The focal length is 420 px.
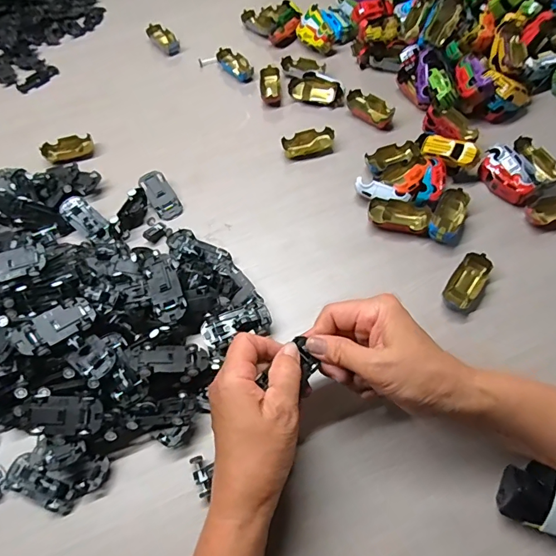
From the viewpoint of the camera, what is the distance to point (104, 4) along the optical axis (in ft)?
2.360

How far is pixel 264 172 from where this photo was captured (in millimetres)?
523

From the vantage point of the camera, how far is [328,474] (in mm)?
344

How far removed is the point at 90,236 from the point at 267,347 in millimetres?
265

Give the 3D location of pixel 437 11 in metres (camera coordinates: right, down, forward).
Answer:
(0.204, -0.341, 0.541)

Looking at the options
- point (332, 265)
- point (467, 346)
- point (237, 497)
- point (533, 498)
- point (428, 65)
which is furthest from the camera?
point (428, 65)

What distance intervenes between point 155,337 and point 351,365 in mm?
174

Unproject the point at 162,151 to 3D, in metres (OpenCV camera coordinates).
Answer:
(-0.147, -0.162, 0.543)

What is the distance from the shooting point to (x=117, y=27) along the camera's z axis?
683mm

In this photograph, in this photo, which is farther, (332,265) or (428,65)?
(428,65)

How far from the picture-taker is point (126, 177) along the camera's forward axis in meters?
0.519

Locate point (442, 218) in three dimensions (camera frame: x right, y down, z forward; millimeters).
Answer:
(179, -65, 458)

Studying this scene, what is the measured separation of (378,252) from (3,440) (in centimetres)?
39.5

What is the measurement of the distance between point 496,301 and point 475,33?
358 millimetres

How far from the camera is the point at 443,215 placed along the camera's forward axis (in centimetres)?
45.9

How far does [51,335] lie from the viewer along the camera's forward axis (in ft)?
1.168

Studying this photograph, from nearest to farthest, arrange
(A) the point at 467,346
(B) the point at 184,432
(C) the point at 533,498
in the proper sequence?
(C) the point at 533,498, (B) the point at 184,432, (A) the point at 467,346

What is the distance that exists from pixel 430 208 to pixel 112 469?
39.5 centimetres

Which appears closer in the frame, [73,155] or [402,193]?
[402,193]

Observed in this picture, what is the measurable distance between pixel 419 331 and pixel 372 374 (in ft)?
0.166

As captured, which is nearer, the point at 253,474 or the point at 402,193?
the point at 253,474

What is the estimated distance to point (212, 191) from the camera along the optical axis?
510mm

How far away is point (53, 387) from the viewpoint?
0.355 metres
